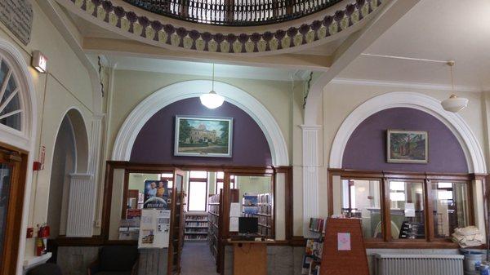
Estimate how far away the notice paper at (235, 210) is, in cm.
837.5
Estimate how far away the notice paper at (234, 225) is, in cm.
831.2
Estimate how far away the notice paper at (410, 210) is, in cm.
875.8
